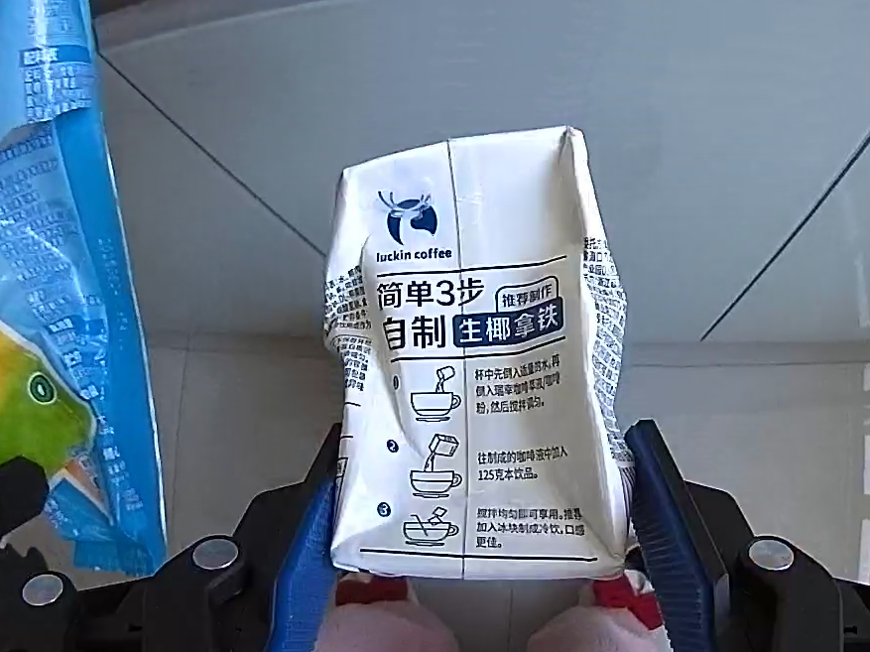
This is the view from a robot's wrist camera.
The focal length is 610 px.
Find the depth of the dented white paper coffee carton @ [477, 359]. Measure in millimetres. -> 104 mm
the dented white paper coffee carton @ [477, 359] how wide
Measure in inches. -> 2.0 in
